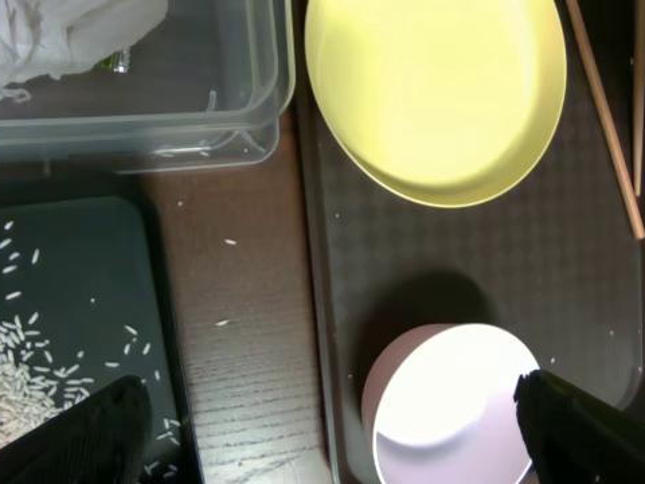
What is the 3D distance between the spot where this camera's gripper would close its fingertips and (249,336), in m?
0.17

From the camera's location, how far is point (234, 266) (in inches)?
10.07

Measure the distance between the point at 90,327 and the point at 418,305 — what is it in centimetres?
19.7

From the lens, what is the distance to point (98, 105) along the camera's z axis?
0.744 ft

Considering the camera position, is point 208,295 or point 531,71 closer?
point 208,295

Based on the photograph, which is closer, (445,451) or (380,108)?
(380,108)

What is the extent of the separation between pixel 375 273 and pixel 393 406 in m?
0.09

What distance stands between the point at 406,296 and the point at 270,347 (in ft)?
0.31

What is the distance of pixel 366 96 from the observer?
0.27 metres

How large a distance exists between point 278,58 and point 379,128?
13.4 cm

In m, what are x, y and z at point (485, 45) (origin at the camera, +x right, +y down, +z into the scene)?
(0.112, -0.135, 0.296)

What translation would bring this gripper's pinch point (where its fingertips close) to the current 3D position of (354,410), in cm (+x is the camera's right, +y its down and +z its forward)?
(2.0, 7.6, 18.8)

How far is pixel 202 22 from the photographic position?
0.788ft

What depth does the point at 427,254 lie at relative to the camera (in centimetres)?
29.3

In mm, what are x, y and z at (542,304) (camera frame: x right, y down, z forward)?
(167, 47, 326)

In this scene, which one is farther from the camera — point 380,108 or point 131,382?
point 380,108

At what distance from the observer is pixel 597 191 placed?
13.25 inches

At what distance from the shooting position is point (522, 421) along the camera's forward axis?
0.10 metres

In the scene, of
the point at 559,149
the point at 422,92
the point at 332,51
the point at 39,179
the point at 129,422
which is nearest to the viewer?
the point at 129,422

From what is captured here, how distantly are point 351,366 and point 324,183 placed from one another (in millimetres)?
118

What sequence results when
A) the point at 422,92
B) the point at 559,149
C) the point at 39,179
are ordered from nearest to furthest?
the point at 39,179
the point at 422,92
the point at 559,149

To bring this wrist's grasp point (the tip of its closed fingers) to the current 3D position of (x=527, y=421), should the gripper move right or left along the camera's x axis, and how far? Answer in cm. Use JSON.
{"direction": "right", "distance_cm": 4.3}

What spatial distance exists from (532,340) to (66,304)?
311 mm

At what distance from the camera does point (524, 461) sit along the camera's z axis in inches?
10.61

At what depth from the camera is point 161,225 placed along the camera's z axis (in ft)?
0.79

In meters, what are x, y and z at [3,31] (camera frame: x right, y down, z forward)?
(-0.128, -0.085, 0.176)

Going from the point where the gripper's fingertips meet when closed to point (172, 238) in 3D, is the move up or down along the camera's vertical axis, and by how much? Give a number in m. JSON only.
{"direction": "up", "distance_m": 0.036}
